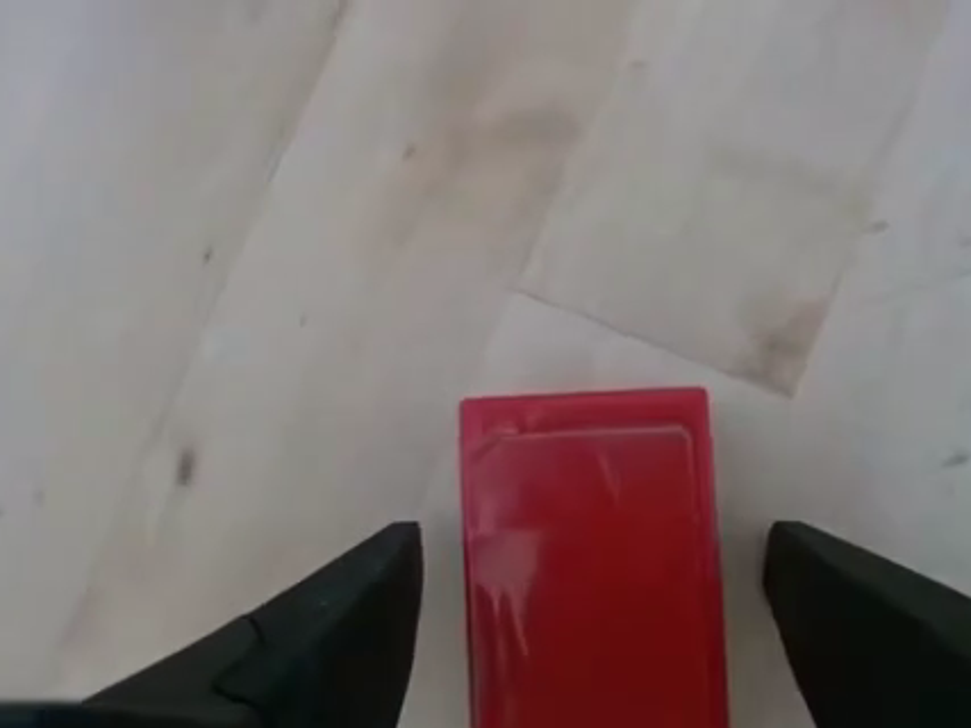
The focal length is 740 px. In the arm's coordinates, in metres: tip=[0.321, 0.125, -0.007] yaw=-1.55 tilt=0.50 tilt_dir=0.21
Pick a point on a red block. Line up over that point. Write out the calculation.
Red block: pixel (596, 638)
Where the gripper would land: (592, 545)
Error right in the picture: about 0.001 m
Error up in the picture: about -0.010 m
Picture right, in the arm's axes = (cos(yaw), sin(yaw)) = (cos(-1.55), sin(-1.55)) = (0.021, -1.000)
Picture up, in the arm's axes = (-sin(yaw), cos(yaw)) = (1.000, 0.021)
Move = error right * picture right + error up * picture up = 0.001 * (0.021, -1.000) + (-0.010) * (1.000, 0.021) = (-0.010, -0.001) m
Goal = tip + move = (0.321, 0.125) + (-0.010, -0.001) = (0.311, 0.124) m
Length of the move = sqrt((-0.010)^2 + (-0.001)^2) = 0.010 m
Lined up already (within 0.02 m)? 0.010 < 0.02, so yes
